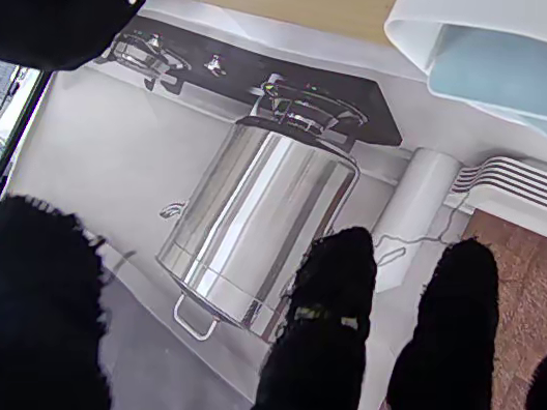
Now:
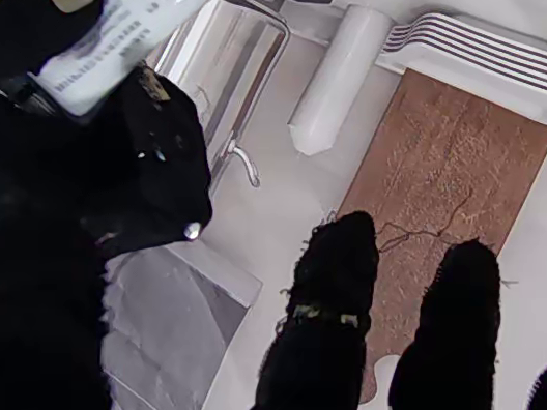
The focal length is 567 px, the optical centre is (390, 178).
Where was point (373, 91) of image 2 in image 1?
[442, 230]
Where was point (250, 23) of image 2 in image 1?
[321, 162]
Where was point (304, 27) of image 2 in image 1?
[373, 167]
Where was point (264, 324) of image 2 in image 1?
out of view
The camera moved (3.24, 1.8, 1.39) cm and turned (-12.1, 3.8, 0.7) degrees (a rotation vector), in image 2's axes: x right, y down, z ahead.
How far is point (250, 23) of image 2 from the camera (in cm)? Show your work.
Match in image 1: (321, 162)
Lens distortion: small
Without the rotation = (321, 162) rotated by (12.1, -3.8, -0.7) degrees = (279, 40)
Disparity in x = 279 - 250 = 29 px
Pixels from centre = 279 - 390 = -111 px
Depth = (focal length × move right - pixels from centre × move ahead) / disparity = (567 × 3.24 - (-111) × 1.39) / 29 = (1837.08 - (-154.29)) / 29 = 1991.37 / 29 = 68.7 cm
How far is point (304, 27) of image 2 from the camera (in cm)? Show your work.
Match in image 1: (373, 167)
Lens distortion: small
Without the rotation = (373, 167) rotated by (12.1, -3.8, -0.7) degrees = (333, 45)
Disparity in x = 333 - 304 = 29 px
Pixels from centre = 333 - 390 = -57 px
Depth = (focal length × move right - pixels from centre × move ahead) / disparity = (567 × 3.24 - (-57) × 1.39) / 29 = (1837.08 - (-79.23)) / 29 = 1916.31 / 29 = 66.1 cm
